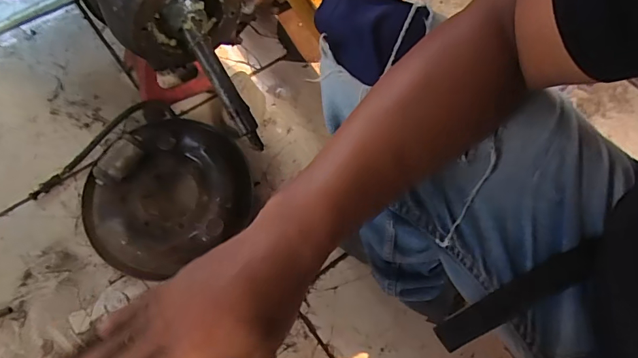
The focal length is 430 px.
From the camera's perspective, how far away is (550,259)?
1.124 ft

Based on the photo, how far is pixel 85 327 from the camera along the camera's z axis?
0.652 meters

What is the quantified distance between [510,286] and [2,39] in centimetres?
101.4

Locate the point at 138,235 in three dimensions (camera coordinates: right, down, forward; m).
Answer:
(-0.288, 0.090, 0.692)

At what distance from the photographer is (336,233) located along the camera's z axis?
0.887 ft

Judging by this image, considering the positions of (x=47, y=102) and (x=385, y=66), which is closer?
(x=385, y=66)

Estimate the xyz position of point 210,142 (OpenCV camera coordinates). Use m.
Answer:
(-0.185, -0.062, 0.741)

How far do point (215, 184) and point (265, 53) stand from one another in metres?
0.318

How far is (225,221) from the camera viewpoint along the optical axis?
69.8 cm

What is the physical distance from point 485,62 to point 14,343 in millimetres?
731

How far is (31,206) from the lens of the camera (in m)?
0.728

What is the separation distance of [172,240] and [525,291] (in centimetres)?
53.7

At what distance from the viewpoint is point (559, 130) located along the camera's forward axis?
35.6cm

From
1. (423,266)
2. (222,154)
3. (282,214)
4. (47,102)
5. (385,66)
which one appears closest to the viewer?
(282,214)

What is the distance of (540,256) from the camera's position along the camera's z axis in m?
0.345

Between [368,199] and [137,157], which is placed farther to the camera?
[137,157]

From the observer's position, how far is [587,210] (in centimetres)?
35.5

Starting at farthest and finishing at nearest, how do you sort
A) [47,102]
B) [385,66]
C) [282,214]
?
[47,102], [385,66], [282,214]

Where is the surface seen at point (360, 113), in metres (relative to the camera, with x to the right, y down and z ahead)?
(0.027, -0.043, 0.283)

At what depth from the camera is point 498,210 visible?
349 millimetres

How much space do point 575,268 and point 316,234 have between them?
21.3 cm

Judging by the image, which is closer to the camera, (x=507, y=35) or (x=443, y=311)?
(x=507, y=35)

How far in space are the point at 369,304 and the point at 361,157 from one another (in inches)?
18.11
